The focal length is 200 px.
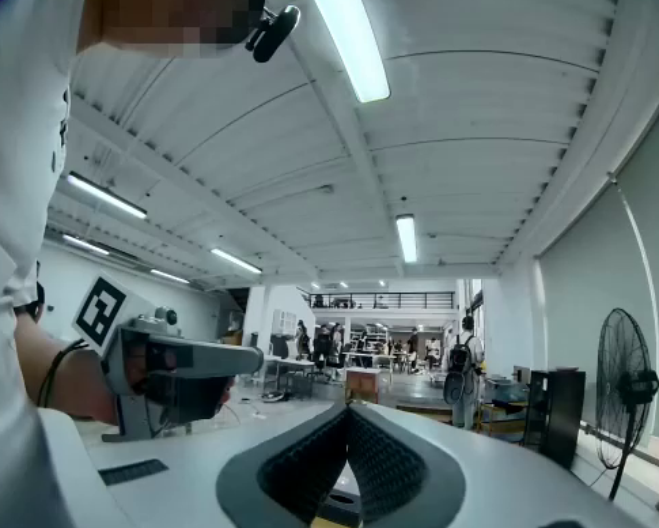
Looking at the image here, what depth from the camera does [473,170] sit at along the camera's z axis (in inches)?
68.83

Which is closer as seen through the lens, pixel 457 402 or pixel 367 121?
pixel 367 121

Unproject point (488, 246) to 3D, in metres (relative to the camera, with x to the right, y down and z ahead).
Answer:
(2.693, -0.382, 2.964)

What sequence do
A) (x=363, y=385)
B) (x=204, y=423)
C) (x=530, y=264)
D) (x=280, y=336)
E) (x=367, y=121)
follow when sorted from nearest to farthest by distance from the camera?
(x=367, y=121), (x=204, y=423), (x=530, y=264), (x=363, y=385), (x=280, y=336)

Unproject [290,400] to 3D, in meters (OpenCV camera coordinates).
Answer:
(-0.843, 2.692, 3.530)

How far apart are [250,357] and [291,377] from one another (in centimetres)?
499.0

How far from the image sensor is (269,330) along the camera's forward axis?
529.2cm

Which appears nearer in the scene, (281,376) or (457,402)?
(457,402)

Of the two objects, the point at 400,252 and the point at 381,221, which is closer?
the point at 381,221

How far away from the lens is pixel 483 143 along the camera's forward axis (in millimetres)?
1453

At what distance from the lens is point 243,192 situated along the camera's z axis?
8.312ft

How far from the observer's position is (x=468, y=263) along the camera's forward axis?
365.9 cm

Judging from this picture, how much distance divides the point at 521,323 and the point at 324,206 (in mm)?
3458

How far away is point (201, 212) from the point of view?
2.956 m

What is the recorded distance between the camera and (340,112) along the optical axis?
1.316 metres

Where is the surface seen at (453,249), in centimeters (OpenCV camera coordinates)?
(215.4, -30.8, 326.5)

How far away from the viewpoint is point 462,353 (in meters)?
2.233

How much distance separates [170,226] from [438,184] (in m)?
4.273

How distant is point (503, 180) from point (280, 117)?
2242 millimetres

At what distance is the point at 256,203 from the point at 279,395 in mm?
3514

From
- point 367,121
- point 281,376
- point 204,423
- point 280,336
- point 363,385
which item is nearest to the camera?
point 367,121

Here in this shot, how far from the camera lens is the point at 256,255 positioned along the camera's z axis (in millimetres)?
4395

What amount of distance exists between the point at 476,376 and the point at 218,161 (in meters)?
4.110
